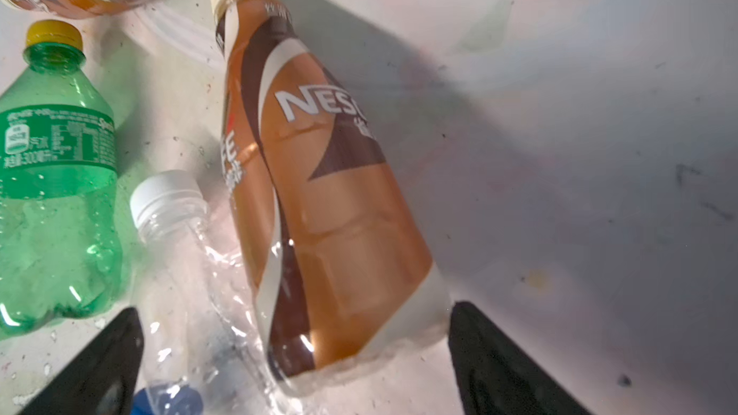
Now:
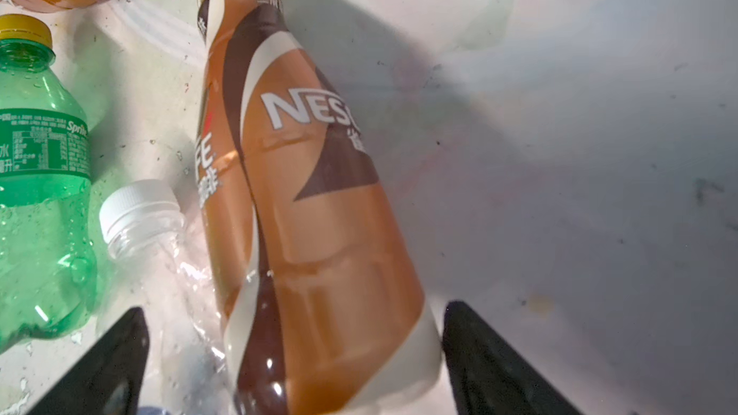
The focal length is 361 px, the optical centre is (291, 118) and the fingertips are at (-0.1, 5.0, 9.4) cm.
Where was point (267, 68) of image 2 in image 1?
[280, 70]
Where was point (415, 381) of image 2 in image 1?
[422, 330]
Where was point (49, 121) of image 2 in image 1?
[83, 117]
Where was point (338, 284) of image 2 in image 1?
[352, 248]
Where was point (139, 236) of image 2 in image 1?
[167, 220]
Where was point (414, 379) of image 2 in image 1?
[421, 328]
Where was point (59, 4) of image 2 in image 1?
[92, 10]
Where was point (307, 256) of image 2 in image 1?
[323, 226]
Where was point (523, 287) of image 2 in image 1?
[521, 263]
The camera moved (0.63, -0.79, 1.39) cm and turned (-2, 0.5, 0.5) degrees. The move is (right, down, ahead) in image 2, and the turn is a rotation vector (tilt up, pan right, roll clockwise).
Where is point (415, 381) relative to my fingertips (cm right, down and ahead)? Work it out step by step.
Match in image 1: (422, 330)
Lens distortion: small
With the camera's turn undone = (422, 330) rotated by (2, -0.5, -0.5) degrees = (418, 312)
Disparity in y = 312 − 381 = -69 px
Pixels from centre = 312 − 118 = 194 px
Depth = (focal length × move down − pixels from centre × move ahead) ÷ disparity = (361 × (-0.79) − 194 × 1.39) ÷ (-69) = (-285.19 − 269.66) ÷ (-69) = -554.85 ÷ (-69) = 8.0 cm
Right of the camera ≈ 2.8 cm
Down from the camera ≈ 5.5 cm
Offset = (right, down, depth) − fingertips = (2.8, 5.5, 8.0) − (-0.1, 5.0, 9.4) = (2.9, 0.5, -1.4) cm
Would closing now pinch that exact spot? maybe
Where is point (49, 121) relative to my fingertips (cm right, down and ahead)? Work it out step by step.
Match in image 1: (83, 117)
Lens distortion: small
With the camera's turn undone = (83, 117) rotated by (2, -0.5, -0.5) degrees = (79, 106)
Disparity in x = 79 − 49 = 30 px
Pixels from centre = 79 − 291 = -212 px
Depth = (focal length × move right − pixels from centre × move ahead) ÷ disparity = (361 × 0.63 − (-212) × 1.39) ÷ 30 = (227.43 − (-294.68)) ÷ 30 = 522.11 ÷ 30 = 17.4 cm
Right of the camera = (x − centre x) × depth ÷ focal length = (49 − 291) × 17.4 ÷ 361 = -11.7 cm
Down from the camera = (y − centre y) × depth ÷ focal length = (121 − 118) × 17.4 ÷ 361 = 0.1 cm
Offset = (right, down, depth) − fingertips = (-11.7, 0.1, 17.4) − (-0.1, 5.0, 9.4) = (-11.6, -4.9, 8.0) cm
Would closing now pinch that exact spot? no
